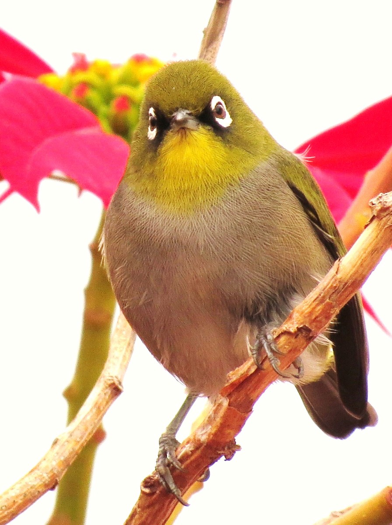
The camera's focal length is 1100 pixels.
Query: Looking at this photo, what's the depth of the bird?
Result: 24.8 cm
Query: Along the viewing direction, how far away is the spot at pixel [249, 145]?
Result: 26.7 cm
Query: depth from camera for the spot at pixel [242, 258]
Result: 24.7 cm
Query: Work out how far the spot at pixel [215, 292] is from the camera's viewpoint.
Result: 24.8 cm
Query: In this picture, how far from the camera is the spot at pixel [177, 233]?
Result: 25.1 cm
Query: What's the distance between the spot at pixel [215, 292] and the bird at [225, 252]?
Result: 0.9 cm
